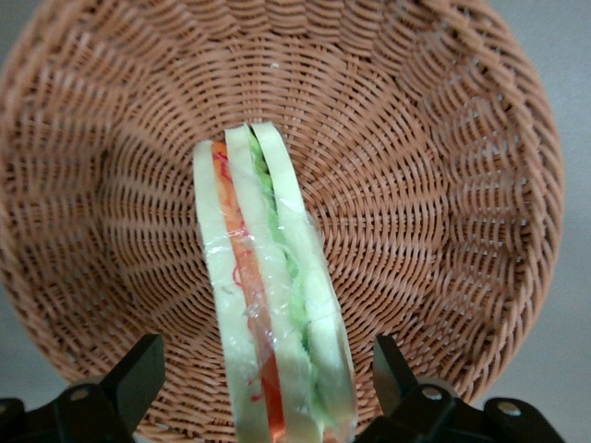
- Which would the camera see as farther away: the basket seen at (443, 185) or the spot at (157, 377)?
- I'd go with the basket seen at (443, 185).
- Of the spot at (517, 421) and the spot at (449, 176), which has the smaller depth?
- That's the spot at (517, 421).
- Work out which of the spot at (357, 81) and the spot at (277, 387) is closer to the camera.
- the spot at (277, 387)
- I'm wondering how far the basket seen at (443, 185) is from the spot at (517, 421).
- I get 5.7 inches.
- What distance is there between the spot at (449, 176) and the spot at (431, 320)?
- Roughly 3.5 inches in a straight line.
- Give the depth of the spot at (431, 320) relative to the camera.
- That's 8.7 inches.
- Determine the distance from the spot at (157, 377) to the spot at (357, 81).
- Roughly 6.9 inches in a straight line.
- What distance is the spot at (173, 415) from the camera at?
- Somewhere near 8.9 inches.
